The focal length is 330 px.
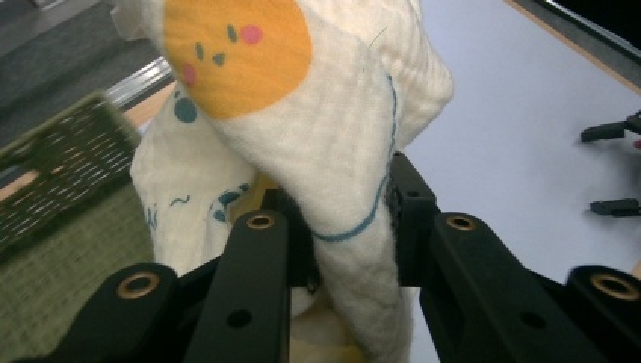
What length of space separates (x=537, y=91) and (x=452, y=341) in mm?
474

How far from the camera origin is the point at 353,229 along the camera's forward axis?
0.08 meters

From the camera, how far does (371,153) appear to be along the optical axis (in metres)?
0.08

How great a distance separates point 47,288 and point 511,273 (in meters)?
0.42

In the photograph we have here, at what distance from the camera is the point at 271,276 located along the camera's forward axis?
6.1cm

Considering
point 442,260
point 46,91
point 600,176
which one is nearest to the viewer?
point 442,260

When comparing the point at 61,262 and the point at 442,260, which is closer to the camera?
the point at 442,260

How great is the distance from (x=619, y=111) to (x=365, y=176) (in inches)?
20.68

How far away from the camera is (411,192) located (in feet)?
0.28

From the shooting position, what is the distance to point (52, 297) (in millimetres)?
323

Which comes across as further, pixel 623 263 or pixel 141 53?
pixel 141 53

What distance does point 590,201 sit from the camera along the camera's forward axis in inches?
15.05

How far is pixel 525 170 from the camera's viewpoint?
0.39 metres

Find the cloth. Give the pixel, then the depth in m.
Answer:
[333,152], 0.076 m

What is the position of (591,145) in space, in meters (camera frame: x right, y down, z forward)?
(0.340, -0.045, 0.408)

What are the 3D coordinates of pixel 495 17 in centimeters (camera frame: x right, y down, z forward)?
(25.5, -24.1, 47.7)

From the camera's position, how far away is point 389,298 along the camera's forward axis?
8.8cm

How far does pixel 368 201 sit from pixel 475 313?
32 mm
